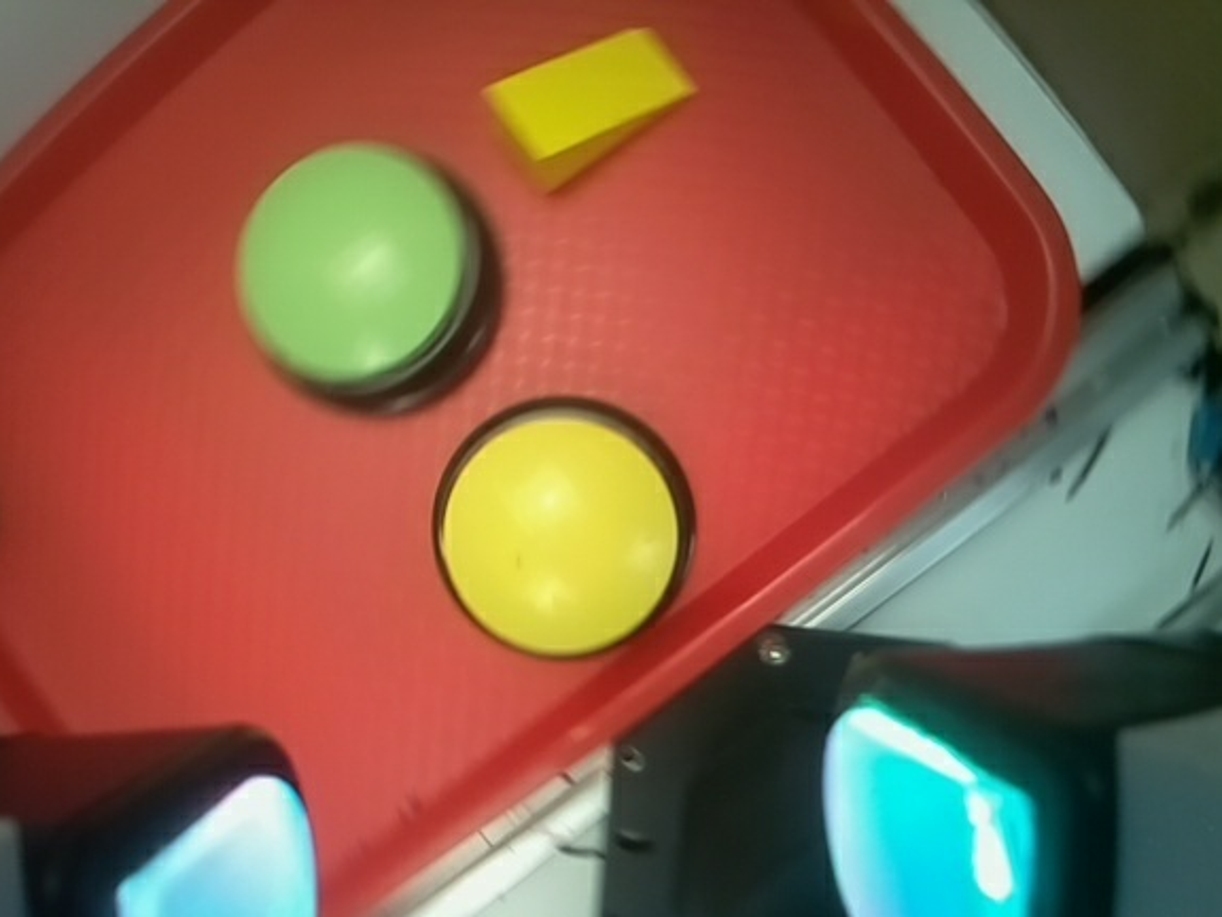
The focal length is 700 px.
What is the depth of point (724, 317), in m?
0.239
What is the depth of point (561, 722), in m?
0.241
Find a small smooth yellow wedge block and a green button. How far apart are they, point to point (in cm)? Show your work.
Small smooth yellow wedge block: pixel (573, 107), depth: about 22.5 cm
Green button: pixel (353, 255), depth: about 20.7 cm
Offset across the image: about 8.7 cm
Depth offset = 22.5 - 20.7 = 1.8 cm
Straight-line distance = sqrt(offset across the image^2 + depth offset^2) = sqrt(8.7^2 + 1.8^2) = 8.9 cm
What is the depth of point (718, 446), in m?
0.241
